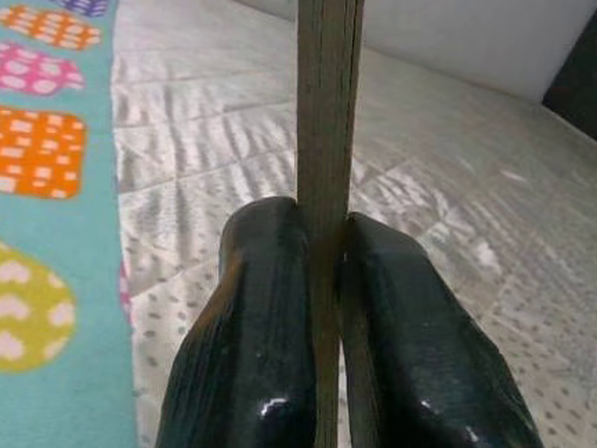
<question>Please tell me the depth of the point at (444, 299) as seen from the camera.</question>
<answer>The z-distance from the camera to the point at (444, 299) is 2.9 inches.</answer>
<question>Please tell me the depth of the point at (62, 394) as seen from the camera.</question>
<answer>The z-distance from the camera to the point at (62, 394) is 11.0 inches.</answer>
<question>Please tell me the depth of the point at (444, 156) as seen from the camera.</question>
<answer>The z-distance from the camera to the point at (444, 156) is 34.5 inches.</answer>
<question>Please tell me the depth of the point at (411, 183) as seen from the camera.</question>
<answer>The z-distance from the camera to the point at (411, 183) is 28.2 inches.</answer>
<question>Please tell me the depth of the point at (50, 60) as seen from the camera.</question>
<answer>The z-distance from the camera to the point at (50, 60) is 24.0 inches.</answer>
